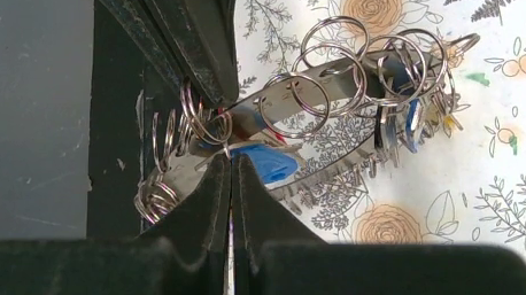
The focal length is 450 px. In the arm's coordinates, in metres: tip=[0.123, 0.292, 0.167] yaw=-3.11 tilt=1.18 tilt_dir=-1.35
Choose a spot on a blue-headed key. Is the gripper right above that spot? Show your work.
Blue-headed key: at (268, 167)
Where the gripper would land: (338, 195)
Gap right in the picture ≈ -0.001 m
Gap up in the picture ≈ 0.004 m
Picture right, in the arm's axes = (cos(yaw), sin(yaw)) = (cos(-3.11), sin(-3.11)) = (-1.000, -0.032)
Picture up, in the arm's axes = (-sin(yaw), cos(yaw)) = (0.032, -1.000)
Move = gap right × picture right + gap up × picture up = -0.001 × (-1.000, -0.032) + 0.004 × (0.032, -1.000) = (0.001, -0.004) m
Goal = tip + move = (0.123, 0.292) + (0.001, -0.004) = (0.124, 0.288) m
Length of the move = √(0.001² + (-0.004)²) = 0.004 m
Lined up (within 0.02 m)? 0.004 < 0.02, so yes
